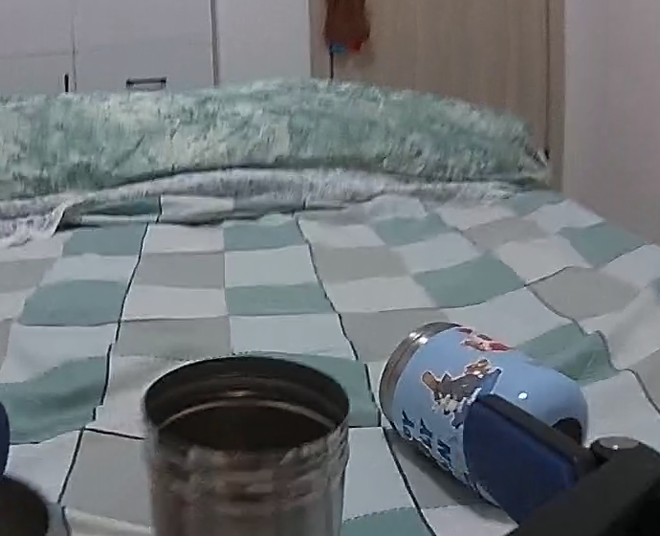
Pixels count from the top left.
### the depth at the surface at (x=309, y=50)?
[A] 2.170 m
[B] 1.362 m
[A] 2.170 m

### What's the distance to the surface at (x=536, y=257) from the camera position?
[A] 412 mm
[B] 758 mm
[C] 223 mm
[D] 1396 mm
[B] 758 mm

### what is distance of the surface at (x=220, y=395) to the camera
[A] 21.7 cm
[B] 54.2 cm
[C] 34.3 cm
[A] 21.7 cm

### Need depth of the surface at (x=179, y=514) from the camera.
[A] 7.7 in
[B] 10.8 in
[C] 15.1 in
[A] 7.7 in

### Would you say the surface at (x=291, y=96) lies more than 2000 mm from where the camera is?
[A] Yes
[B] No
[B] No

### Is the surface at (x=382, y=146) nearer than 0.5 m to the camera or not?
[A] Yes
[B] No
[B] No

